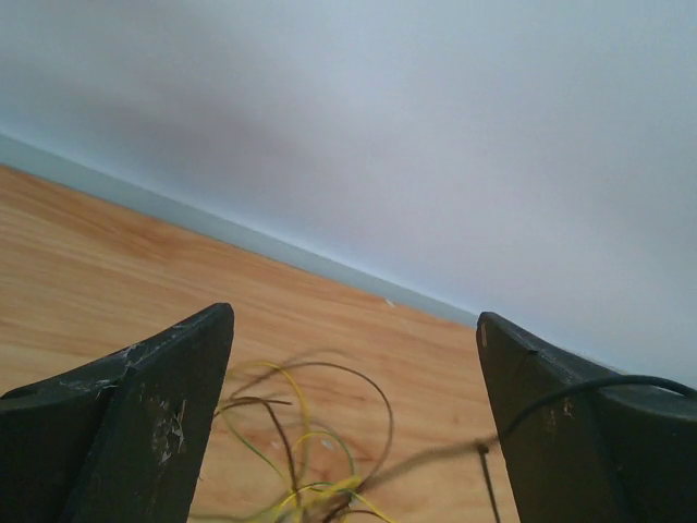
Compute the depth of the spot at pixel 57,441 in camera coordinates. In inches, please. Format: JSON
=> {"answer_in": 2.5}
Is the spot at pixel 496,464 at less than 30 inches from the camera? Format: JSON
=> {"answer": true}
Say whether the spot at pixel 467,462 sits closer to the lens than the spot at pixel 410,135 does. Format: JSON
=> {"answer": false}
